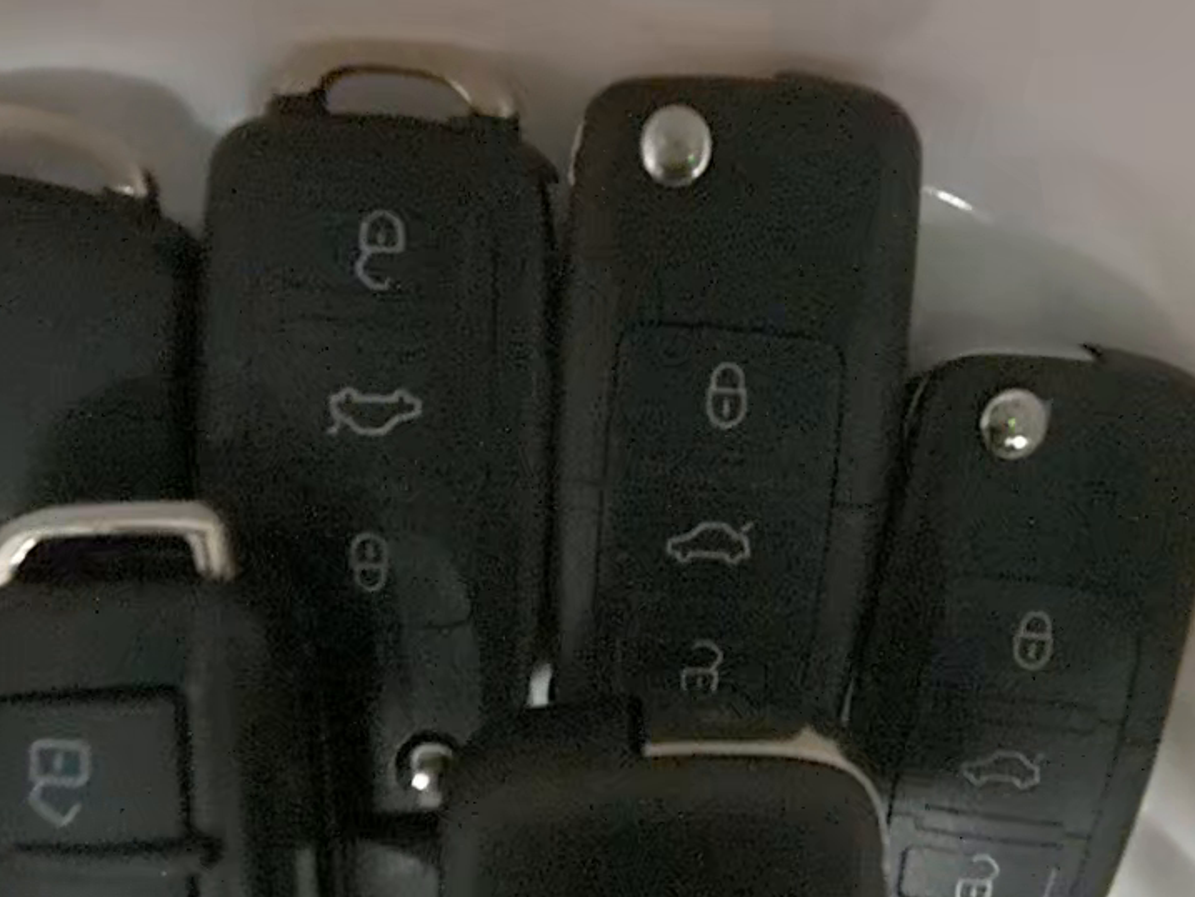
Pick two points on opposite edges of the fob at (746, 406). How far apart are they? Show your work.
Actual size ≈ 3.1 cm
Opposite edges: (564, 396), (897, 415)
Size in pixels = √((897 − 564)² + (415 − 396)²) = 334 px
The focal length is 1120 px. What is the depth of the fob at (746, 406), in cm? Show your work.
Depth = focal length × actual size ÷ size in pixels = 1120 × 3.1 ÷ 334 = 10.4 cm
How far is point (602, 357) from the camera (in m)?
0.10
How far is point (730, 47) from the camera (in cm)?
9.3
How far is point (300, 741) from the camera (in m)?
0.10
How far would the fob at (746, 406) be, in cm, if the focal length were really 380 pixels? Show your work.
Depth = focal length × actual size ÷ size in pixels = 380 × 3.1 ÷ 334 = 3.5 cm
